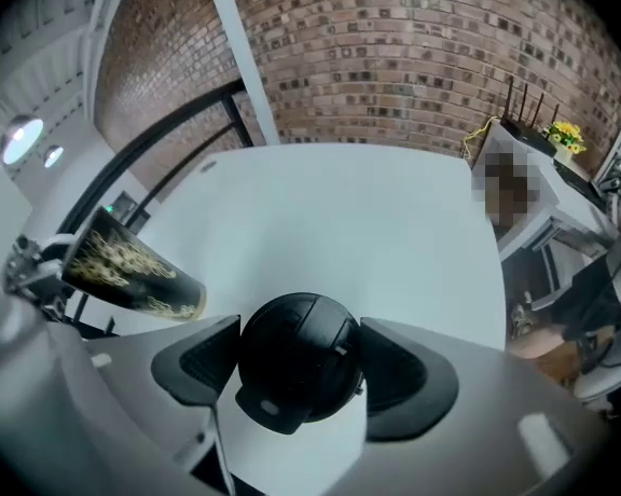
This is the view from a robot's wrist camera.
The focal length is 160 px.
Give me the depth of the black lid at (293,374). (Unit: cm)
9.4 cm.

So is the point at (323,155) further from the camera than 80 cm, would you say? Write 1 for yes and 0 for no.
0

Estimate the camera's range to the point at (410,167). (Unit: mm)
263 mm.

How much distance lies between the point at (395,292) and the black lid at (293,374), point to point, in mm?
136 mm.

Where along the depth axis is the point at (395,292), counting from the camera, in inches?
6.7 in.

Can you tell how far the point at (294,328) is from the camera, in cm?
10.1 cm.

